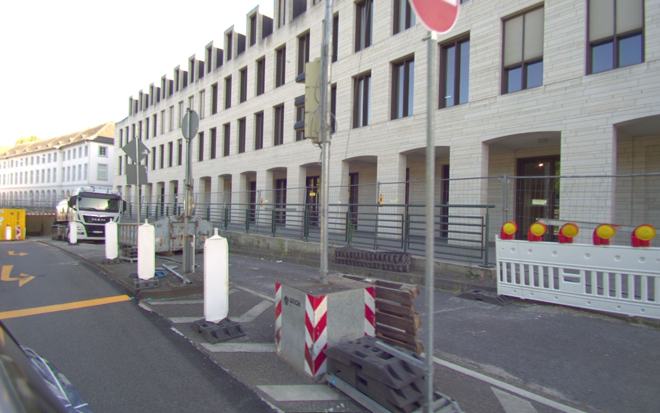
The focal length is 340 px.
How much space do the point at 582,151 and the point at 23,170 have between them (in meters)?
101

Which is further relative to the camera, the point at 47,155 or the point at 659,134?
the point at 47,155

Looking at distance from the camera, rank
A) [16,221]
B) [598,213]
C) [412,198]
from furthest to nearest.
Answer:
[16,221] > [412,198] > [598,213]

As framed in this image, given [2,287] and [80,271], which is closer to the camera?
[2,287]

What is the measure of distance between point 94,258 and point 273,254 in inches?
241

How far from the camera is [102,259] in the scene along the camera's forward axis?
11.4 metres

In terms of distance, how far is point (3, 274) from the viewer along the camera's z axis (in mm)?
9282

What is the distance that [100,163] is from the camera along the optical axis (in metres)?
58.0

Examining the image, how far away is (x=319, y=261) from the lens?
401 inches

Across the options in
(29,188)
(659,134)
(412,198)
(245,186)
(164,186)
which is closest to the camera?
(659,134)

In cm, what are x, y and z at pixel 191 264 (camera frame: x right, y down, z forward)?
(-417, 179, 1069)

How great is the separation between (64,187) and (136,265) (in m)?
70.8

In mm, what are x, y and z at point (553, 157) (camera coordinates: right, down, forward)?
(8792, -1768, 13162)

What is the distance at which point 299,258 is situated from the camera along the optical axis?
10.8 m

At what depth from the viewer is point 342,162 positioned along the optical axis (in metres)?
17.5

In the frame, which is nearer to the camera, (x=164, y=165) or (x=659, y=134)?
(x=659, y=134)

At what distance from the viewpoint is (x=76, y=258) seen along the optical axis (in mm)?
12883

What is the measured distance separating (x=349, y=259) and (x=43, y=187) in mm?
84437

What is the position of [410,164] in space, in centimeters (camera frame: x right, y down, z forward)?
(442, -204, 1767)

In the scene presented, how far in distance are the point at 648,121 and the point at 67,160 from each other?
79212 mm

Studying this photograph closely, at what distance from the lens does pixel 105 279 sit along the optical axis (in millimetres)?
8250

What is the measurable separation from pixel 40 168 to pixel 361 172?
79772 mm

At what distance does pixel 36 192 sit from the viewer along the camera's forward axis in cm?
7218
